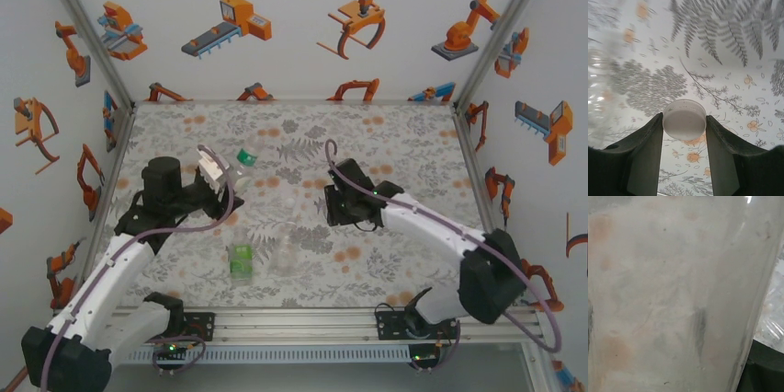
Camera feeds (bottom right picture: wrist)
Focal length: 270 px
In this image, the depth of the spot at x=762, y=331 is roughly 356 millimeters.
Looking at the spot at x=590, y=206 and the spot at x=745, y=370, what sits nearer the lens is the spot at x=745, y=370.
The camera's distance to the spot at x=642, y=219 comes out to 396 millimeters.
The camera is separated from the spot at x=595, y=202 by 406 millimeters.
